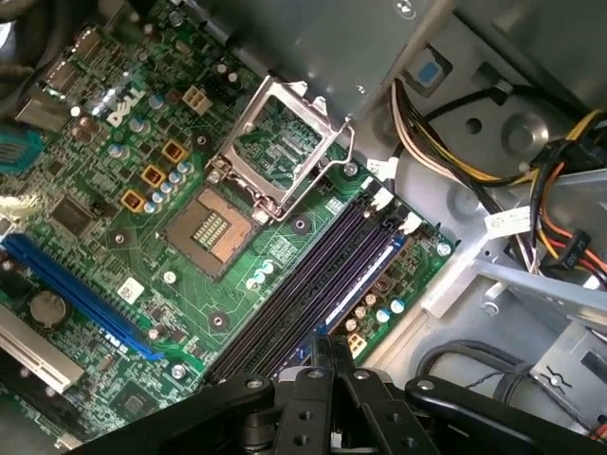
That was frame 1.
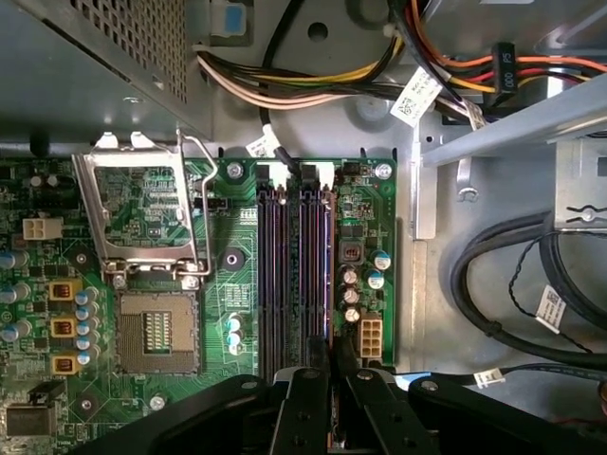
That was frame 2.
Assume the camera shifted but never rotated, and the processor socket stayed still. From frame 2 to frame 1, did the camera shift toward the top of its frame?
no
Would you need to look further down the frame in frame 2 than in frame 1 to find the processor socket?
yes
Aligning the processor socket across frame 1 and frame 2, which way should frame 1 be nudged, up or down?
down
